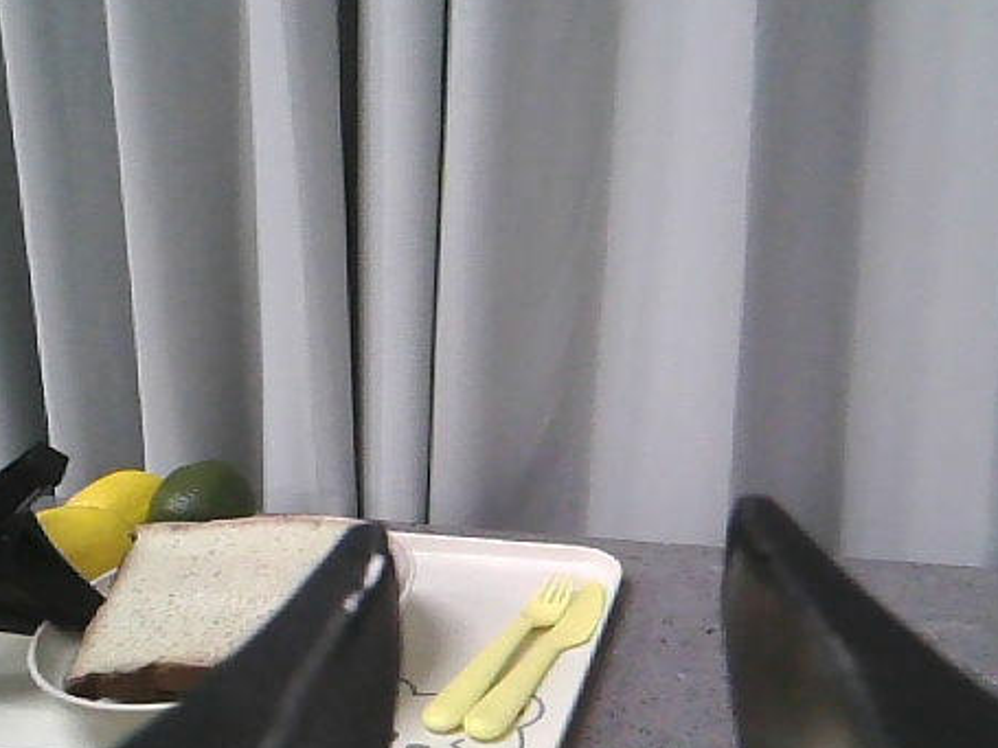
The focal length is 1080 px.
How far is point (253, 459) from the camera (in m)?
0.87
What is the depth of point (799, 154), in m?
0.72
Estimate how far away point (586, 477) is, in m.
0.83
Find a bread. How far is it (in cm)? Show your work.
Location: (196, 584)
Edges: (81, 695), (259, 516)
Span in the image = sqrt((259 - 81)**2 + (695 - 516)**2) = 252 px
True span ~ 13.9 cm
Depth = focal length * true span / span in the image = 1080 * 13.9 / 252 = 59.6 cm
